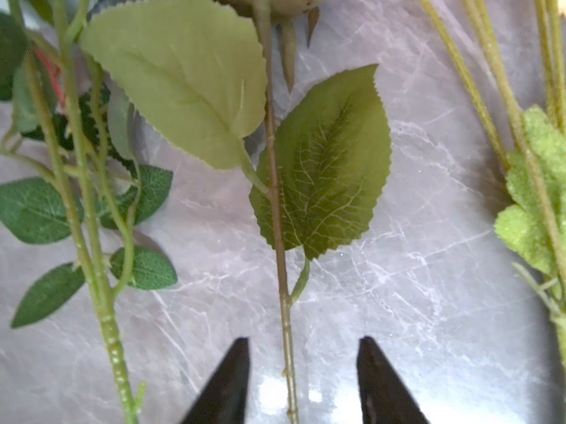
The spot at pixel (284, 273) further away than the spot at pixel (176, 200)?
Options: Yes | No
No
Please identify which of the spot at pixel (39, 370) and the spot at pixel (410, 391) is nearest the camera.
Options: the spot at pixel (410, 391) | the spot at pixel (39, 370)
the spot at pixel (410, 391)
How far does the camera sit from the spot at pixel (112, 183)?
Options: 6 inches | 3 inches | 4 inches
6 inches
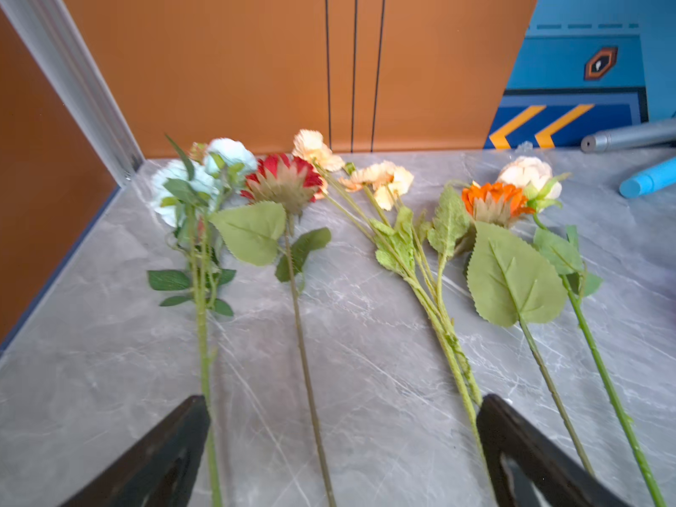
The spot at pixel (222, 480) further away than the spot at pixel (36, 176)?
Options: Yes | No
No
Please identify which of the spot at pixel (410, 360) and the spot at pixel (232, 23) is nearest the camera.
Options: the spot at pixel (232, 23) | the spot at pixel (410, 360)
the spot at pixel (410, 360)
How far does the camera sit from the spot at pixel (59, 97)?
Options: 10 inches | 7 inches | 5 inches | 15 inches
15 inches
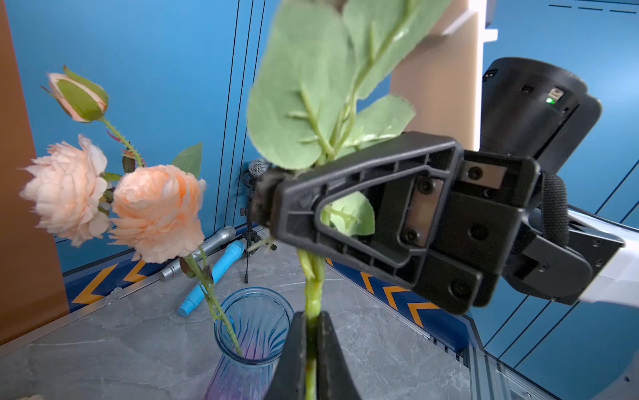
The spot at pixel (487, 189) further away than the spot at pixel (128, 62)?
Options: No | Yes
No
Please identify which of the spot at pixel (222, 47) and the spot at pixel (94, 204) is nearest the camera.
Options: the spot at pixel (222, 47) | the spot at pixel (94, 204)
the spot at pixel (94, 204)
How far does the camera sit from the spot at pixel (495, 334)?
Options: 43 inches | 23 inches
23 inches
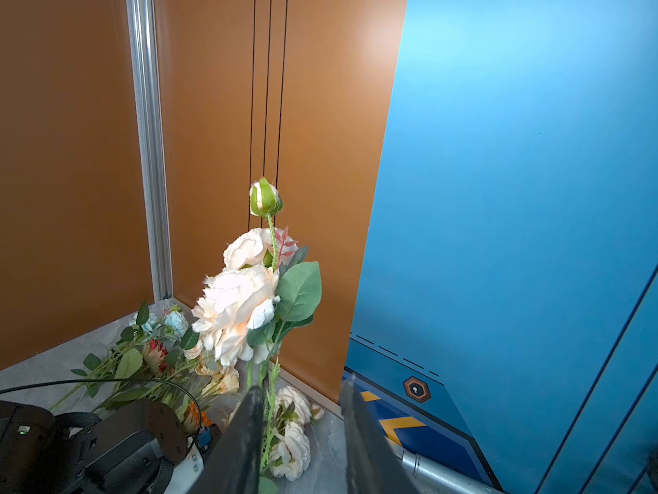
The spot at pixel (215, 332) further away than the spot at pixel (205, 384)?
Options: Yes | No
No
Please identify which of the spot at pixel (123, 276) and the spot at pixel (555, 41) is nearest the camera.
Options: the spot at pixel (555, 41) | the spot at pixel (123, 276)
the spot at pixel (555, 41)
How far does the camera sit from the spot at pixel (21, 259)?
Options: 21 inches | 37 inches | 7 inches | 12 inches
21 inches
